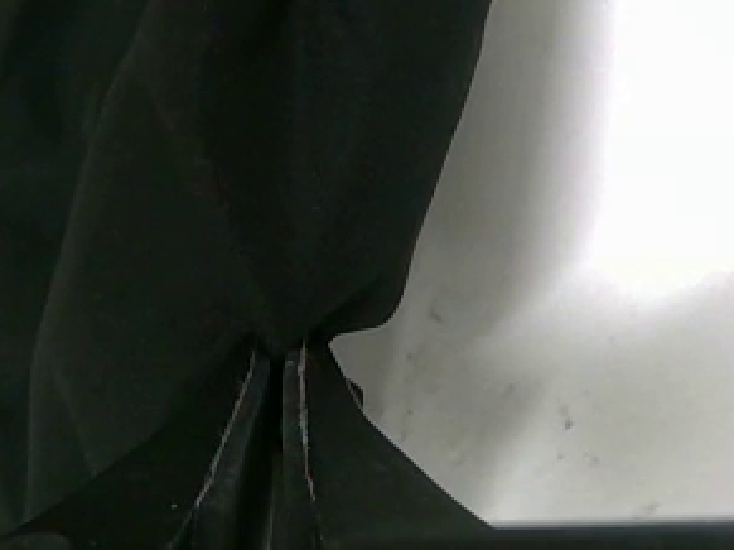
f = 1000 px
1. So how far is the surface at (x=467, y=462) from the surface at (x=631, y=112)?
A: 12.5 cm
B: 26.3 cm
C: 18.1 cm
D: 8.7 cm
D
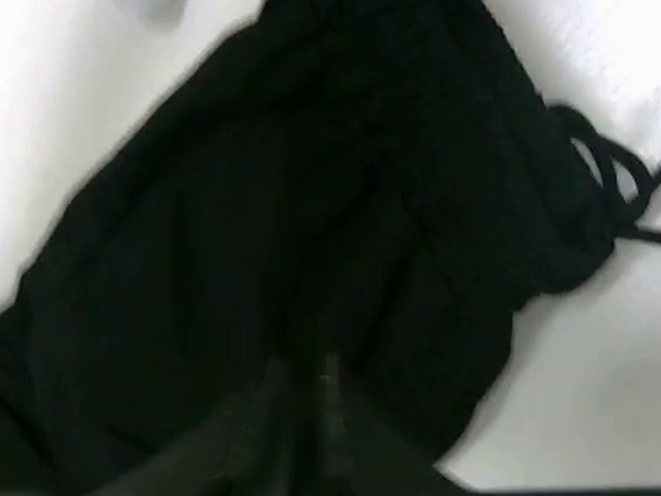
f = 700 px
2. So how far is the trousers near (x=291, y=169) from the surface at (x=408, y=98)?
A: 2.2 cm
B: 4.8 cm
B
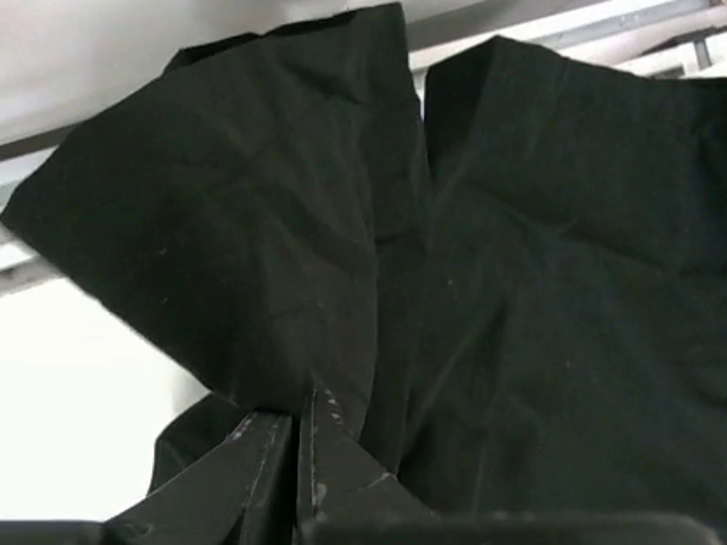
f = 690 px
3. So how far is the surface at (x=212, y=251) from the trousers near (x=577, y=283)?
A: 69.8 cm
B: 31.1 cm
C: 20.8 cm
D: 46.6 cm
C
